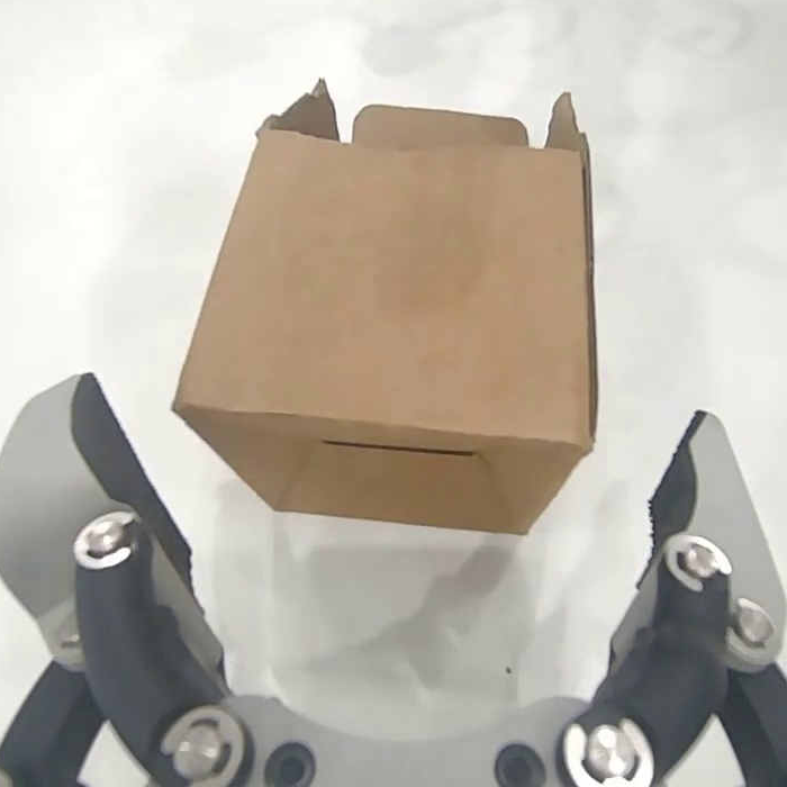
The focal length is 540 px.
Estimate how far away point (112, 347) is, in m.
0.201
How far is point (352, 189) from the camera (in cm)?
12.5
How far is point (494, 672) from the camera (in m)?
0.151
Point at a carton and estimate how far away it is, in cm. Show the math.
Pixel: (399, 305)
Endpoints: (195, 326), (594, 313)
Size in the image = sqrt((594 - 195)**2 + (326 - 313)**2) = 399 px
Actual size ~ 8.1 cm
Distance = focal length * actual size / size in the image = 540 * 8.1 / 399 = 11.0 cm
